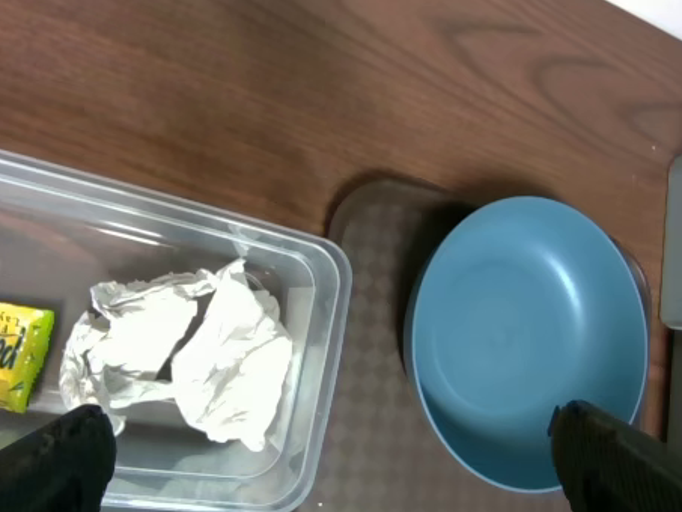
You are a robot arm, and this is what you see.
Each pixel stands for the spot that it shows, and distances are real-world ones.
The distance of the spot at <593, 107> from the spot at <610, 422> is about forty-five centimetres.
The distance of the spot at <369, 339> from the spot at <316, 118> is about sixteen centimetres.
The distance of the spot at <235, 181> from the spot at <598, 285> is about twenty-nine centimetres.
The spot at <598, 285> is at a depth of thirty-nine centimetres.
